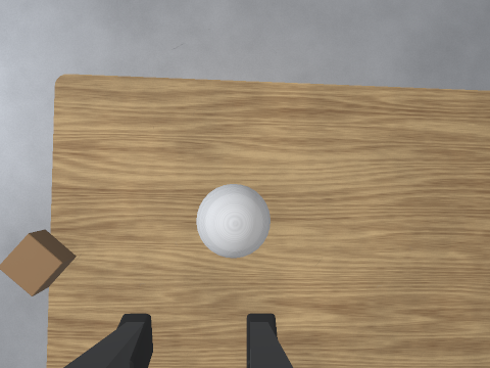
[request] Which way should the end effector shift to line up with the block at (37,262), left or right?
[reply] left
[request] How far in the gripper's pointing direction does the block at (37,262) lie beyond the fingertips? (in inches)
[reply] ~4.8 in
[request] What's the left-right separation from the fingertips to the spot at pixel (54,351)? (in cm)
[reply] left by 11.6 cm
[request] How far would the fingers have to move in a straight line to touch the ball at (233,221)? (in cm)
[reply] ~11.9 cm
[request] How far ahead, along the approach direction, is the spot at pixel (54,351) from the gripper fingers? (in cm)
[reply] ~13.1 cm
